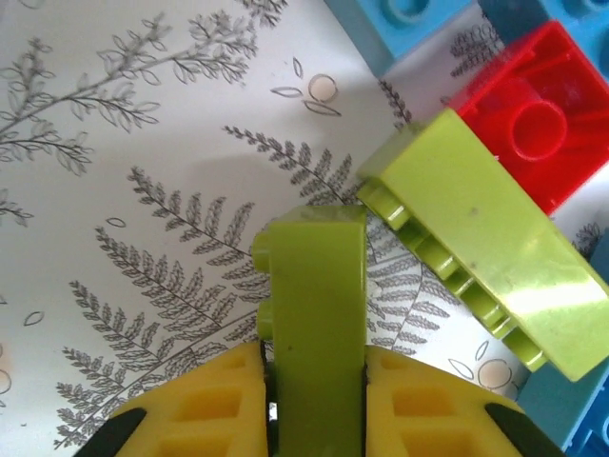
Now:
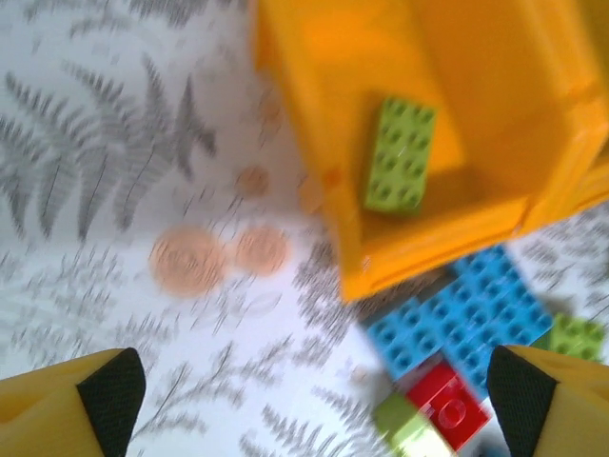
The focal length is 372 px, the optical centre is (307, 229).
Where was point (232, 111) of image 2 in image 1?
out of view
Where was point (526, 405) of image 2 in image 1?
on the gripper
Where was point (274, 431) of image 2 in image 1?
[158, 218]
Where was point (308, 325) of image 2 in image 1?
out of view
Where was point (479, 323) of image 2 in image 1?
out of view
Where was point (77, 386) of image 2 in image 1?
on the gripper
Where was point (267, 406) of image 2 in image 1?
[136, 169]
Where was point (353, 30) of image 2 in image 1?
out of view
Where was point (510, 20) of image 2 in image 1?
out of view
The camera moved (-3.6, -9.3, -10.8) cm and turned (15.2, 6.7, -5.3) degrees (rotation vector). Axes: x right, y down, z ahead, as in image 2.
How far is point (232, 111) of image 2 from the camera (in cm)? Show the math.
Match in image 1: out of view, so can't triangulate
Estimated depth ≈ 21.7 cm
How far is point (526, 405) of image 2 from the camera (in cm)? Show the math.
Match in image 1: it moves with the camera, so can't triangulate
Estimated depth ≈ 7.8 cm
